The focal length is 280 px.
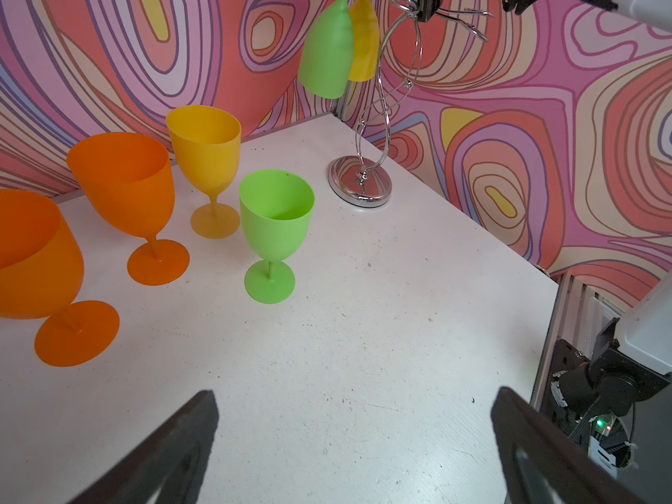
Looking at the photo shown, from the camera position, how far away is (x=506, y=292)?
1.800 feet

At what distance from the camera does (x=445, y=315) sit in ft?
1.590

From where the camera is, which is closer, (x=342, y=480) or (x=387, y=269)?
(x=342, y=480)

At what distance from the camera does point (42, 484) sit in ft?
0.901

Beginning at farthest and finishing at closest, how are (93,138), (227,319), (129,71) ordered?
(129,71) > (227,319) > (93,138)

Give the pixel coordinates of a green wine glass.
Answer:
(325,47)

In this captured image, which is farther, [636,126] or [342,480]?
[636,126]

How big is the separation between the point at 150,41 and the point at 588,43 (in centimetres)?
71.0

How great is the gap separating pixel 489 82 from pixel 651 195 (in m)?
0.356

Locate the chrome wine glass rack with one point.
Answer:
(359, 185)

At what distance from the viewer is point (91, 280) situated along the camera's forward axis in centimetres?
38.9

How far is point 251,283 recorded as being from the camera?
437mm

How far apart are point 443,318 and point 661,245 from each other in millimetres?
450

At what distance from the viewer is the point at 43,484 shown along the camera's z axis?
10.82 inches

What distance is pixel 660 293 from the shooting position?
0.952ft

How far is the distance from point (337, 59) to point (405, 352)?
0.425 meters

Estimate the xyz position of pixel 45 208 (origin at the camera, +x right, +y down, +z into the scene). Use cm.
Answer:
(-25.1, -3.5, 25.8)

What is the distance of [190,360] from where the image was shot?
1.176 ft

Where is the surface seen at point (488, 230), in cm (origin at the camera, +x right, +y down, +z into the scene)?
(40.2, -5.3, 71.7)
